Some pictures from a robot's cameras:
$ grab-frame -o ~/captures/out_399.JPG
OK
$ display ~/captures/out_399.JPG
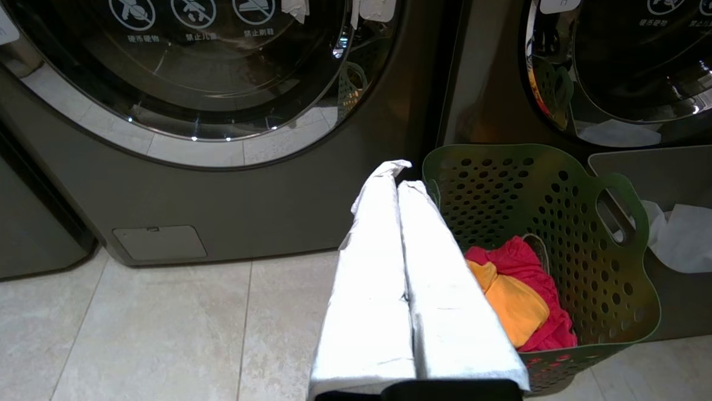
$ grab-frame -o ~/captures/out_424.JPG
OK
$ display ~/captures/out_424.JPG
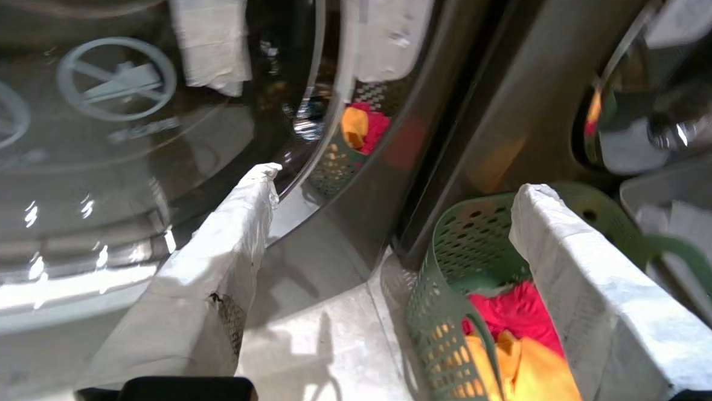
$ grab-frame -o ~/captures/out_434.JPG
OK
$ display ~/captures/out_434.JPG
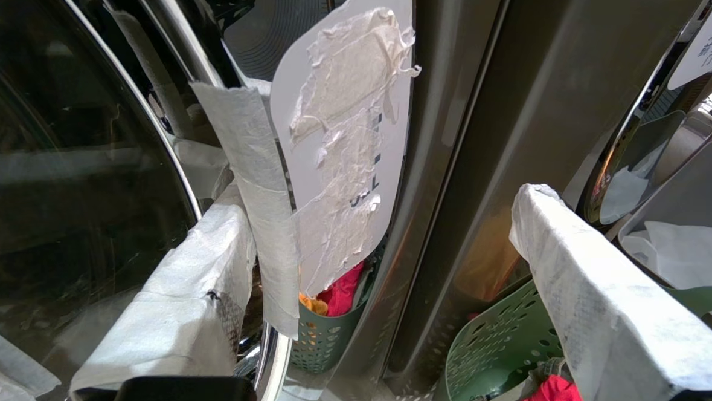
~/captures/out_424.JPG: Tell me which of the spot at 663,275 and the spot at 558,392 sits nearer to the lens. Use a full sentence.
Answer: In the depth comparison of the spot at 663,275 and the spot at 558,392, the closer one is the spot at 663,275.
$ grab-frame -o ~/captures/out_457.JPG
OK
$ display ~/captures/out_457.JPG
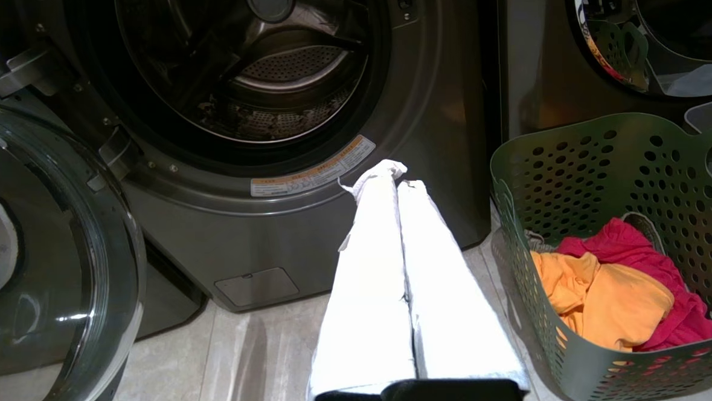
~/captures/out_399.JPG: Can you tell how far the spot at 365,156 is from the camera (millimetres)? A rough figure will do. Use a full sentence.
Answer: Relative to the camera, the spot at 365,156 sits at a depth of 716 millimetres.
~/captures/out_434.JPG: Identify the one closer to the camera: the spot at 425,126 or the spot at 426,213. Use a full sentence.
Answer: Comparing how far the spot at 425,126 and the spot at 426,213 are from the camera, the nearer is the spot at 425,126.
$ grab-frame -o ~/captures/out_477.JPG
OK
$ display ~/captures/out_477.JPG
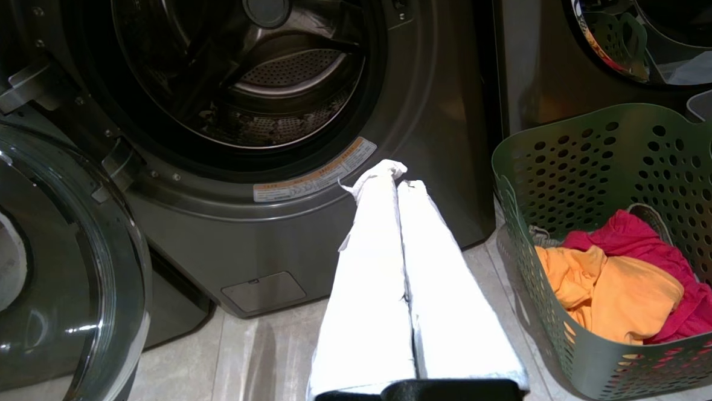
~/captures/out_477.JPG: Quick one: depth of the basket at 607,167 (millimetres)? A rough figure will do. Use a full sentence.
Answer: Looking through the camera, the basket at 607,167 is about 700 millimetres away.
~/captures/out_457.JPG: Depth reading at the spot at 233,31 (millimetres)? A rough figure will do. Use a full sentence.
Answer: Seen from the camera, the spot at 233,31 lies at a depth of 1010 millimetres.
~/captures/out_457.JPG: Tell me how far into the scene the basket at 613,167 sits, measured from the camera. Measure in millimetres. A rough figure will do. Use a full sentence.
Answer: In camera coordinates, the basket at 613,167 has a depth of 688 millimetres.
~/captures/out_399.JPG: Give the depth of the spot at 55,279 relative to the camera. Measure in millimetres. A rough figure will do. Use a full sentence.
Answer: The z-distance from the camera to the spot at 55,279 is 849 millimetres.
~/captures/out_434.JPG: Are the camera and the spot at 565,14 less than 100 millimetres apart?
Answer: No
